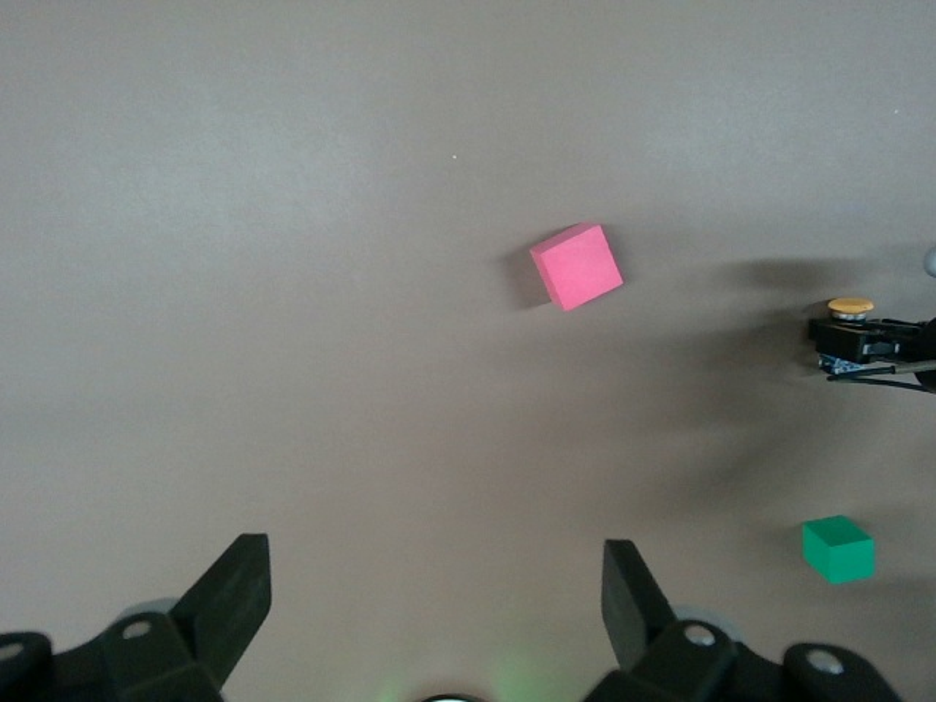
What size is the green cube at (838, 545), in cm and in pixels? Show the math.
Real size ≈ 7.3 cm
Edges: (838, 516), (838, 582)
Size in pixels = 582 − 516 = 66 px
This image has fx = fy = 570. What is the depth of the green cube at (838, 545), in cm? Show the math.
Depth = focal length × real size ÷ size in pixels = 570 × 7.3 ÷ 66 = 63.0 cm
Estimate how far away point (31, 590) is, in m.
0.63
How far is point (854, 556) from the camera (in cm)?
61.9
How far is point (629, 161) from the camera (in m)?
0.55
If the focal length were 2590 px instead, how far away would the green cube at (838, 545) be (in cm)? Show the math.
Depth = focal length × real size ÷ size in pixels = 2590 × 7.3 ÷ 66 = 286.5 cm
